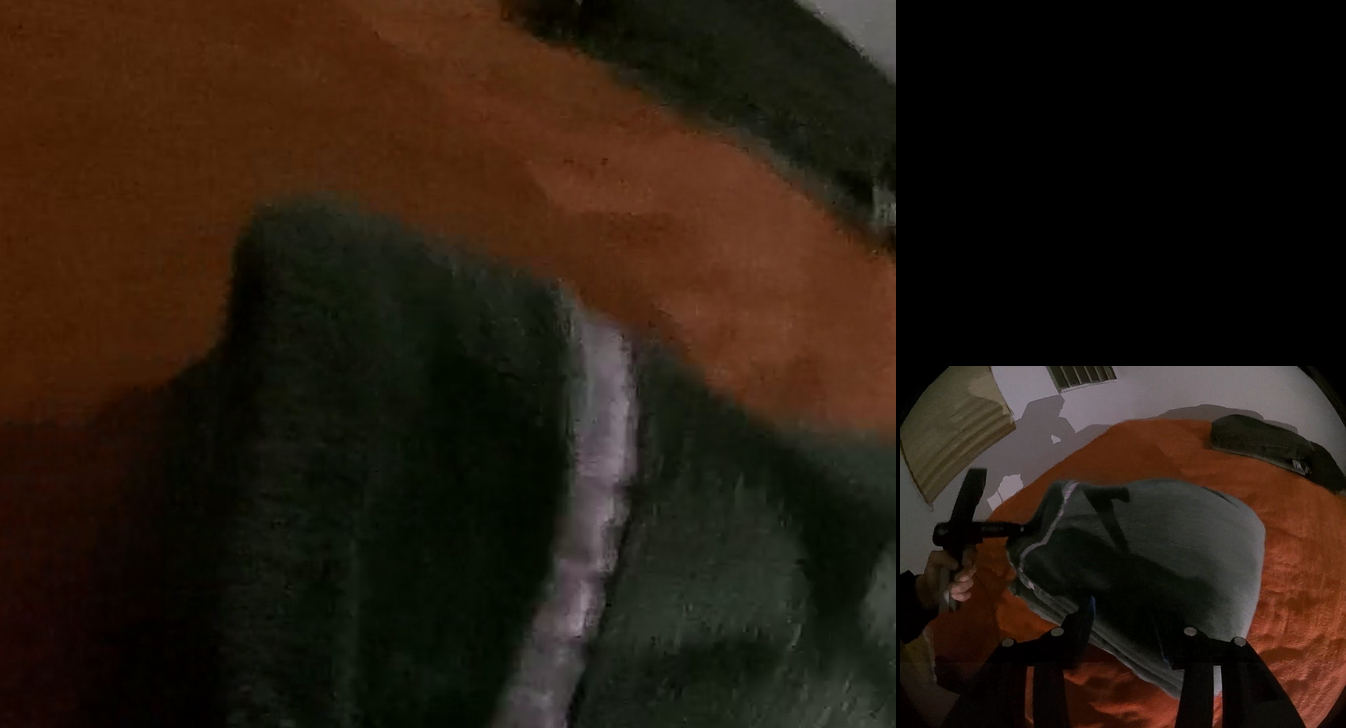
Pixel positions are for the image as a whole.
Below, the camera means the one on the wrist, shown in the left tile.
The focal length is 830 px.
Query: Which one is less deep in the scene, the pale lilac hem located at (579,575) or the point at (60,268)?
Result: the pale lilac hem located at (579,575)
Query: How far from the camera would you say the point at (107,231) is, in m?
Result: 0.247 meters
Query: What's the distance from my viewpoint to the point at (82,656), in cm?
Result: 15.9 centimeters
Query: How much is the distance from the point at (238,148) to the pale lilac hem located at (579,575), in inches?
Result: 8.7 inches
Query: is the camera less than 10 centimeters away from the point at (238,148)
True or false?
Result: false
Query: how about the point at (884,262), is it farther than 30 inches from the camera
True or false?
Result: false
